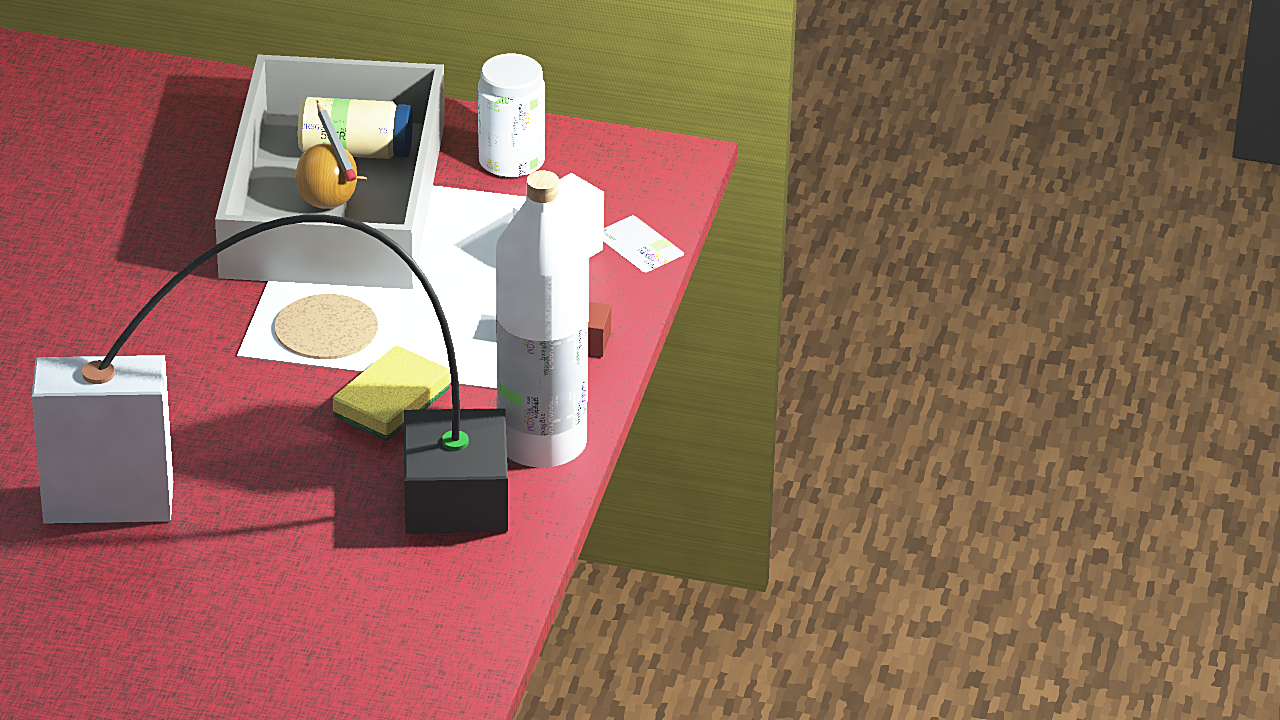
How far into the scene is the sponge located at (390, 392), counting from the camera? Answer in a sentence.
I'd estimate 410 centimeters.
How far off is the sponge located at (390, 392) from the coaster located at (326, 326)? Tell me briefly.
About 15 centimeters apart.
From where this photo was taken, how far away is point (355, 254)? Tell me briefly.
Maybe 425 centimeters.
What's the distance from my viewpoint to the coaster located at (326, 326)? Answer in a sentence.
It's 422 centimeters away.
